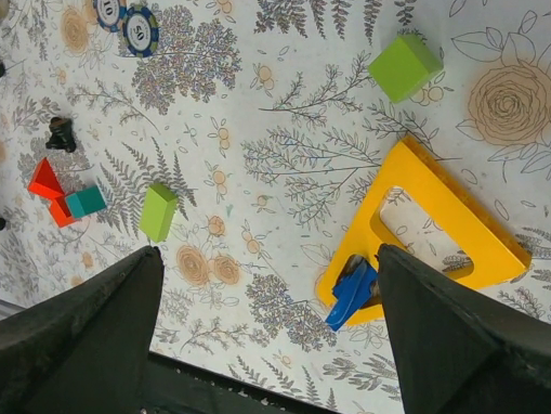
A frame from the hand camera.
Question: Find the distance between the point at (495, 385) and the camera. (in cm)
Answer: The point at (495, 385) sits about 7.1 centimetres away.

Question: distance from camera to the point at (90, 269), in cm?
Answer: The point at (90, 269) sits about 53.4 centimetres away.

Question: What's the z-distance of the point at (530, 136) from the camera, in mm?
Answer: The point at (530, 136) sits about 237 millimetres away.

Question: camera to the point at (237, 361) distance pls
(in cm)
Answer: About 43.4 centimetres.

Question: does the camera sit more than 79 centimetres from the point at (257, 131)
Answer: Nope

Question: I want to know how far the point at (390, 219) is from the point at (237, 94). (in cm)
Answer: Somewhere around 13.9 centimetres.

